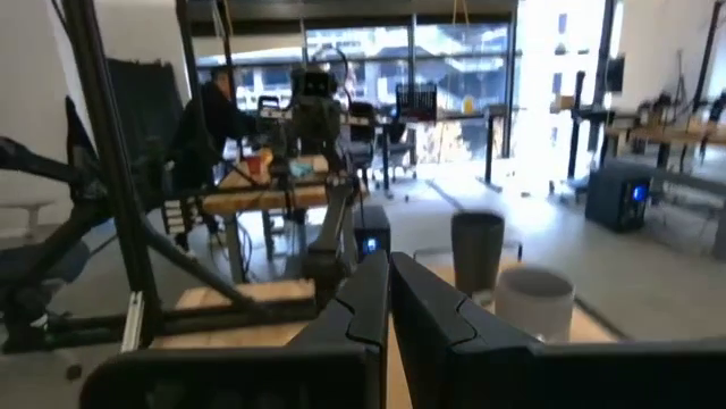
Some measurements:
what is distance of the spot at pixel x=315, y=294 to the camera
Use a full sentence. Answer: The spot at pixel x=315, y=294 has a depth from the camera of 2.7 feet.
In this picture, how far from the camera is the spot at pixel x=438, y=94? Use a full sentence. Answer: From where the picture was taken, the spot at pixel x=438, y=94 is about 15.5 feet away.
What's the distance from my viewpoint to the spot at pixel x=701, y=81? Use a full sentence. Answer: The spot at pixel x=701, y=81 is at a depth of 11.4 feet.
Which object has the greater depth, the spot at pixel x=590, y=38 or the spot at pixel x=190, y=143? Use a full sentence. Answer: Of the spot at pixel x=590, y=38 and the spot at pixel x=190, y=143, the more remote from the camera is the spot at pixel x=590, y=38.
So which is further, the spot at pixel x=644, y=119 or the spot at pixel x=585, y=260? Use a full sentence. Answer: Of the two, the spot at pixel x=644, y=119 and the spot at pixel x=585, y=260, the farther is the spot at pixel x=644, y=119.
